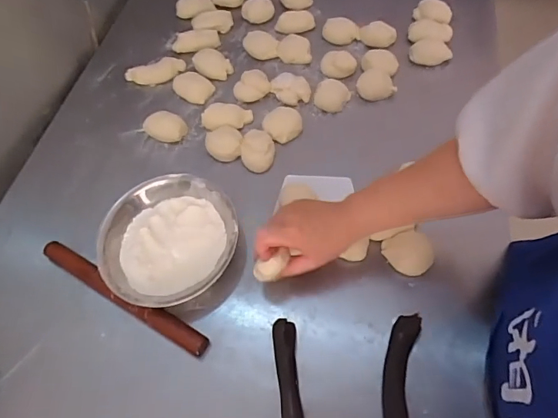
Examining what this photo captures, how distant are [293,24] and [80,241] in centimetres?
54.0

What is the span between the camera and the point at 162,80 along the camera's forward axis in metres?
0.798

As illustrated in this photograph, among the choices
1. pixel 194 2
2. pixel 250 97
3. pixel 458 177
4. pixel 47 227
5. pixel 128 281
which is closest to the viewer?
pixel 458 177

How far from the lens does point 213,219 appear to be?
636 millimetres

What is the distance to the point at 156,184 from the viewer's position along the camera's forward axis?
2.105 feet

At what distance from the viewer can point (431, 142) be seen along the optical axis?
704 millimetres

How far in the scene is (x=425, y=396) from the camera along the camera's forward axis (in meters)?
0.538

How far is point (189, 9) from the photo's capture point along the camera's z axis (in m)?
0.859

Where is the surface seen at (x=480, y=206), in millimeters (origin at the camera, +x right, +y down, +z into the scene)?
(220, -4, 463)

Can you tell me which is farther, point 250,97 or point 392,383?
point 250,97

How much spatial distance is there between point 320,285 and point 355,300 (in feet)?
0.189

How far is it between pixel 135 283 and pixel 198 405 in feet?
0.577

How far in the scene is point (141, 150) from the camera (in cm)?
73.1

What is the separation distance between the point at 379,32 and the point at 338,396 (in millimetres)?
622

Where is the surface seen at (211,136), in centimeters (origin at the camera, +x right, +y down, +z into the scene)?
(-11.1, -12.1, 69.9)

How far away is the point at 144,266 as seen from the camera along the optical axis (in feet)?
2.012

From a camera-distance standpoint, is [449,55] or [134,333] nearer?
[134,333]

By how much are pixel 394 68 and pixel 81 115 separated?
56.1 cm

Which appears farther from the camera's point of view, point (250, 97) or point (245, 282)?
point (250, 97)

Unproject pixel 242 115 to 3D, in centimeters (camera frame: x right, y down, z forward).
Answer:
(-6.3, -16.2, 72.7)

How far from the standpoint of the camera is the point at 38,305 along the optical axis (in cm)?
63.5

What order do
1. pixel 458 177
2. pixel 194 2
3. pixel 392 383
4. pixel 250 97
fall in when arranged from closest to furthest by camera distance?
pixel 458 177 < pixel 392 383 < pixel 250 97 < pixel 194 2

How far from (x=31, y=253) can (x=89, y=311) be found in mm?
135
